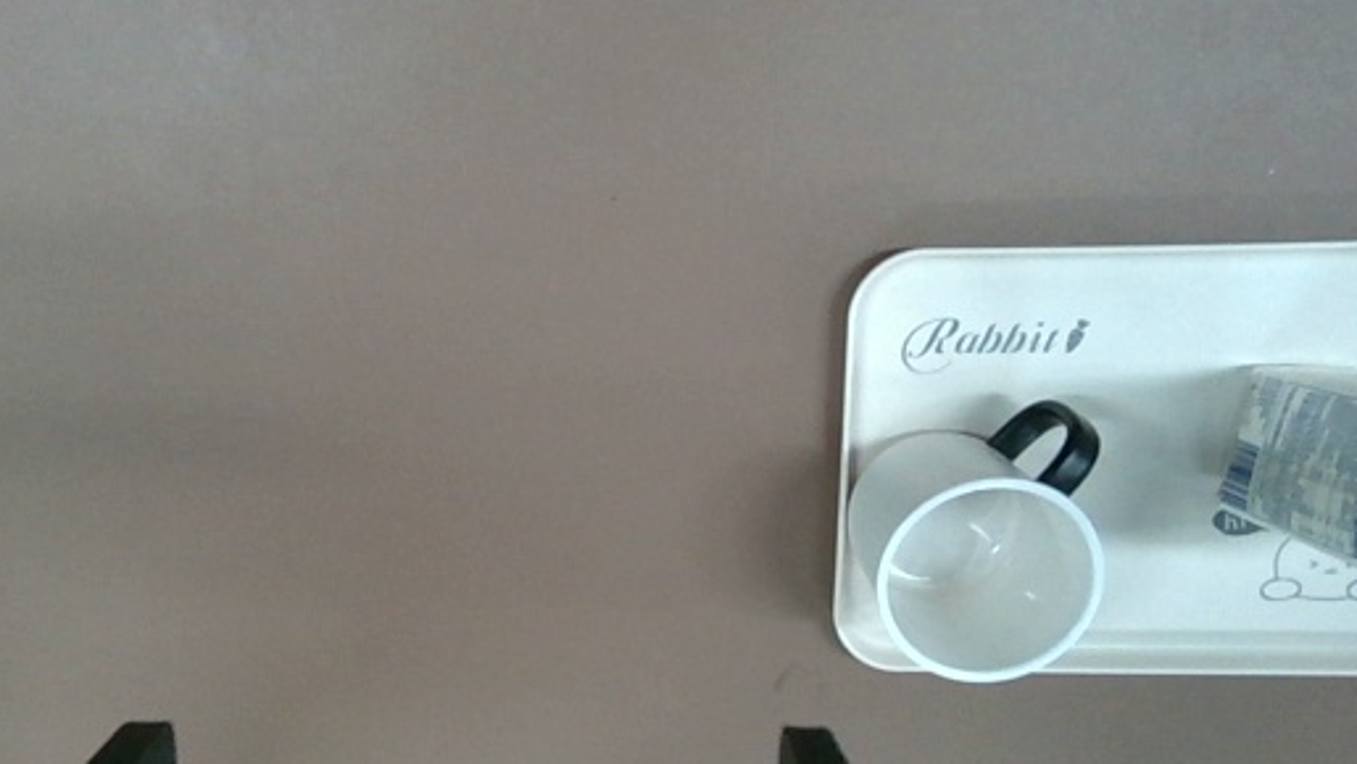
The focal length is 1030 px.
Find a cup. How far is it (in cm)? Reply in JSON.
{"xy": [981, 554], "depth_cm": 51.9}
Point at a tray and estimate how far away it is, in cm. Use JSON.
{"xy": [1144, 338], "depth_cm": 48.7}
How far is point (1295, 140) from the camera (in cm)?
46.0
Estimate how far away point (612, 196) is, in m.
0.49
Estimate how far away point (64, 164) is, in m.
0.51
